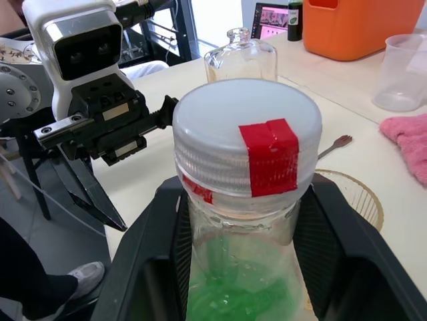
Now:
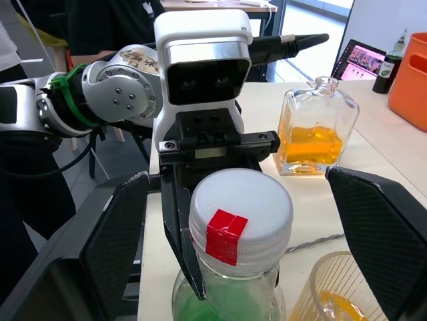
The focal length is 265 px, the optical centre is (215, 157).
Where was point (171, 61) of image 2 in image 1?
moved
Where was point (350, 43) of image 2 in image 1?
[257, 7]
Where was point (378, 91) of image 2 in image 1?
[293, 40]
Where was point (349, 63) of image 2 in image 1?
[262, 25]
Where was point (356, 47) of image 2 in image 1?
[263, 8]
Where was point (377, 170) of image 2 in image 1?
hidden
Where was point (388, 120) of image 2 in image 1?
[309, 61]
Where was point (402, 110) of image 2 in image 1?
[318, 48]
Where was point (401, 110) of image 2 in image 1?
[317, 49]
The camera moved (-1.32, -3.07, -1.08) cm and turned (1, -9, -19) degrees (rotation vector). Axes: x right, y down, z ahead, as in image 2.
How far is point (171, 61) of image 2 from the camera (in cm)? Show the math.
In image 1: it moved, so can't triangulate
Depth by eye ≈ 11.3 cm
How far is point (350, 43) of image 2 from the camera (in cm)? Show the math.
In image 1: (257, 7)
Lens distortion: small
Without the rotation = (257, 7) rotated by (-1, 9, 19) degrees = (349, 35)
Disparity in y = 35 − 43 = -8 px, too small to triangulate
Depth by eye ≈ 105.4 cm
